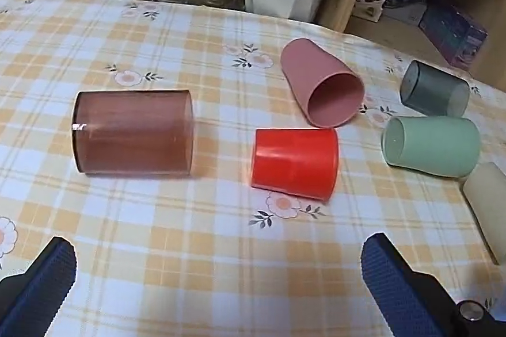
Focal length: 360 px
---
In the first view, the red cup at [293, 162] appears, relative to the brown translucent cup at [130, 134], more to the right.
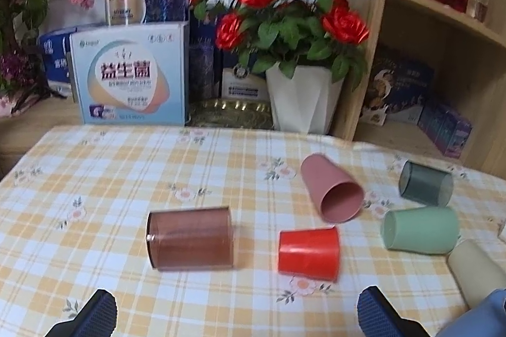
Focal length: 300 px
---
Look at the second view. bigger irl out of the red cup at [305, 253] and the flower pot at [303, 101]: the flower pot
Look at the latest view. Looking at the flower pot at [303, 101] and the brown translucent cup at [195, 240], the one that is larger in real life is the flower pot.
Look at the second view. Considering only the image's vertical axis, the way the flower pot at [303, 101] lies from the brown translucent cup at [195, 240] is up.
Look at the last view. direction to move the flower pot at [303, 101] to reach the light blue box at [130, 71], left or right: left
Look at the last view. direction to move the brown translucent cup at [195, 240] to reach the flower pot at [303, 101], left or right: right
